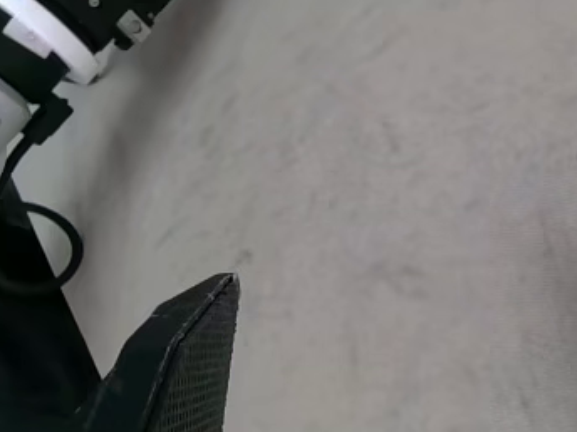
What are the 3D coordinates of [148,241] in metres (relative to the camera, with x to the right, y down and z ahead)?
(-0.060, 0.011, 0.302)

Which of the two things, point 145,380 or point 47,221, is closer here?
point 145,380

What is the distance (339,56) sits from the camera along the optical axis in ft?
0.807

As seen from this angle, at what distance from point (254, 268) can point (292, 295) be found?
0.024 meters

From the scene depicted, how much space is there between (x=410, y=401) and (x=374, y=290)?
0.036 metres

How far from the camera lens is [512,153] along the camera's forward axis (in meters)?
0.176

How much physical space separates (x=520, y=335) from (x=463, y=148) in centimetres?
5.9

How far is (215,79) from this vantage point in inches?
12.09

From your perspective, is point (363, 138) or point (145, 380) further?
point (363, 138)

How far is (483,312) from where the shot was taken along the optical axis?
16.8 centimetres

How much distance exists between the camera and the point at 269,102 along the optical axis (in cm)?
27.0

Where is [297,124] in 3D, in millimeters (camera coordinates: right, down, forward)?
(4, -35, 252)

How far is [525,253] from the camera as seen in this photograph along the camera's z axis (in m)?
0.164

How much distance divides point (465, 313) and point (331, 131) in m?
0.091

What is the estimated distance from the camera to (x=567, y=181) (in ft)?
0.525

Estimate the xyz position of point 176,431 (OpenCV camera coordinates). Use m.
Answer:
(-0.012, 0.024, 0.077)

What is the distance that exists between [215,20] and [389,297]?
186 millimetres

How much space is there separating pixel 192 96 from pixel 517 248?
0.194 meters

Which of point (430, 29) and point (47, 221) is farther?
point (47, 221)

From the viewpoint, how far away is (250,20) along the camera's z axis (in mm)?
301

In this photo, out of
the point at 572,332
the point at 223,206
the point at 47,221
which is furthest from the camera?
the point at 47,221

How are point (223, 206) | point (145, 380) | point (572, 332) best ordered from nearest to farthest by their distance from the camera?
point (145, 380) → point (572, 332) → point (223, 206)

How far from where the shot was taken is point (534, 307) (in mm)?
158
